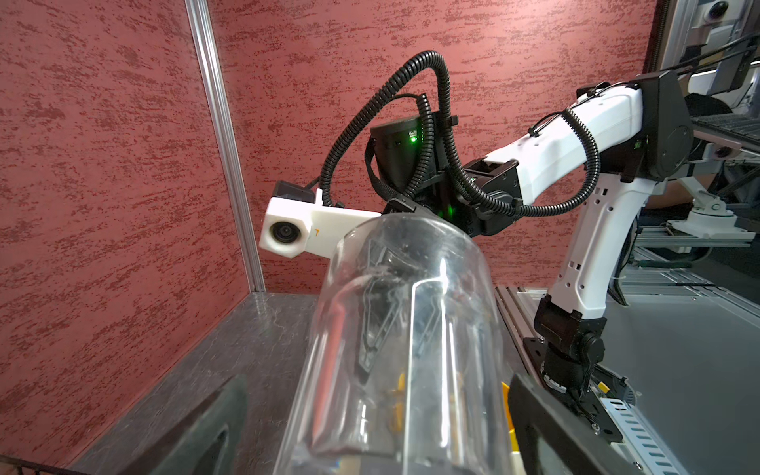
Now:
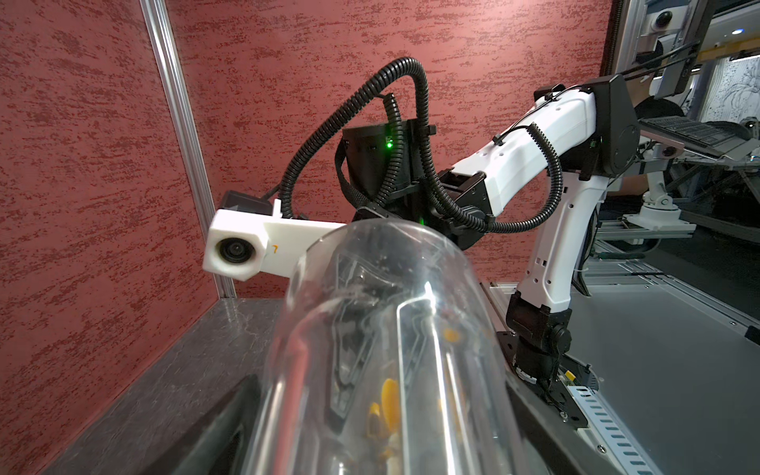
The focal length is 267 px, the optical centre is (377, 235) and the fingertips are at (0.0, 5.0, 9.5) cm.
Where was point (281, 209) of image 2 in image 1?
[322, 197]
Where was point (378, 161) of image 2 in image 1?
[406, 156]
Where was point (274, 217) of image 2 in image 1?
[316, 205]
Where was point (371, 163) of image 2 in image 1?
[399, 157]
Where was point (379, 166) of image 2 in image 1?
[409, 161]
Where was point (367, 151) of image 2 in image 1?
[393, 147]
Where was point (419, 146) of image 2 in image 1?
[442, 137]
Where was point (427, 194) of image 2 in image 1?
[453, 182]
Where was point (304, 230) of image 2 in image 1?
[342, 217]
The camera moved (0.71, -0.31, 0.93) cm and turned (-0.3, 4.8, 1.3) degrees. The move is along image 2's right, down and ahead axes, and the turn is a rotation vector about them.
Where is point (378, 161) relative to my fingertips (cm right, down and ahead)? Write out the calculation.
Same point in image 1: (406, 156)
Lens distortion: small
Corrected for the turn = (406, 156) rotated by (0.3, -4.8, -1.3) degrees = (382, 155)
Parallax in y = 155 - 161 = -6 px, too small to triangulate
Estimated depth ≈ 21.4 cm
Right of the camera ≈ 0.1 cm
Down from the camera ≈ -5.6 cm
Offset = (right, down, depth) - fingertips = (0.1, -5.6, 21.4) - (0.0, 5.0, 9.5) = (0.1, -10.6, 11.9) cm
Between the fingers? no
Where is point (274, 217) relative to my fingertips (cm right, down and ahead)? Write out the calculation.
Same point in image 1: (316, 205)
Lens distortion: small
Corrected for the turn = (316, 205) rotated by (0.3, -4.8, -1.3) degrees = (291, 205)
Parallax in x = 291 - 274 = 17 px
Pixels from centre = 291 - 377 = -86 px
Depth = (focal length · move right - pixels from centre · move ahead) / parallax = (267 · 0.71 - (-86) · 0.93) / 17 = (189.57 - (-79.98)) / 17 = 269.55 / 17 = 15.9 cm
Right of the camera = (x - centre x) · depth / focal length = (274 - 377) · 15.9 / 267 = -6.1 cm
Down from the camera = (y - centre y) · depth / focal length = (217 - 235) · 15.9 / 267 = -1.1 cm
Offset = (right, down, depth) - fingertips = (-6.1, -1.1, 15.9) - (0.0, 5.0, 9.5) = (-6.1, -6.1, 6.4) cm
Between the fingers? no
